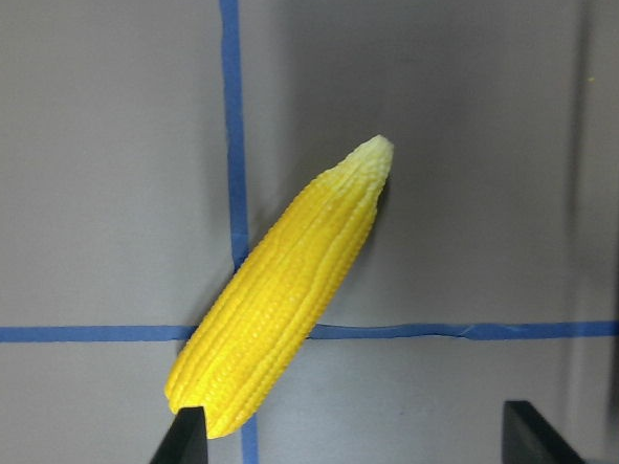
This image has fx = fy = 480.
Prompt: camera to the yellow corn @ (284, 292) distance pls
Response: 9.6 inches

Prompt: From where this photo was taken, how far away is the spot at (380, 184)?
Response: 9.9 inches

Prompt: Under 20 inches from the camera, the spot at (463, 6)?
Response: yes

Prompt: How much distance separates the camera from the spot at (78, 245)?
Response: 11.2 inches

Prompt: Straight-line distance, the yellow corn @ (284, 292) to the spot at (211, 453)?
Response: 5.4 inches

